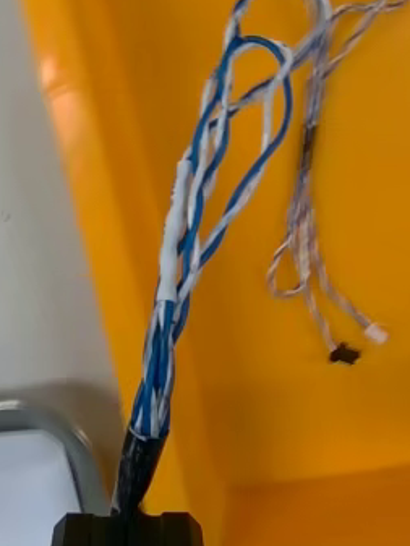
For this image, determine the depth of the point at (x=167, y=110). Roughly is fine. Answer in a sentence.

The point at (x=167, y=110) is at a depth of 11 in.

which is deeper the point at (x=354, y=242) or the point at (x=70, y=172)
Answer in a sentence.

Checking the point at (x=354, y=242) against the point at (x=70, y=172), the farther from the camera turns out to be the point at (x=354, y=242).

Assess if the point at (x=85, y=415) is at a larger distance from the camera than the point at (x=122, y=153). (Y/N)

Y

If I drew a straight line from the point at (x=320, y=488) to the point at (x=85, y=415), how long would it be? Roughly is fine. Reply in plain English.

Straight-line distance, the point at (x=320, y=488) to the point at (x=85, y=415): 5 in.

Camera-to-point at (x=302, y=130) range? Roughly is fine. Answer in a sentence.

The point at (x=302, y=130) is at a depth of 11 in.

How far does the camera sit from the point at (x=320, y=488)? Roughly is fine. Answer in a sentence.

Looking through the camera, the point at (x=320, y=488) is about 12 in away.

